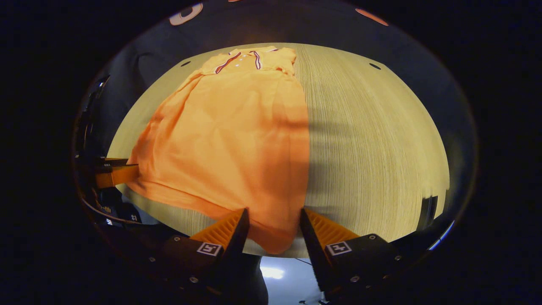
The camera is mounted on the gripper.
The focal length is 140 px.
Say which is more distant from the camera: the spot at (284, 232) or the spot at (378, 161).
The spot at (378, 161) is farther.

distance camera the spot at (319, 133)
Estimated at 16.1 cm.

Measure the spot at (378, 161) to the spot at (319, 133), straight line.
That's roughly 9.4 cm.

the depth at the spot at (336, 148)?
Around 15.1 cm.

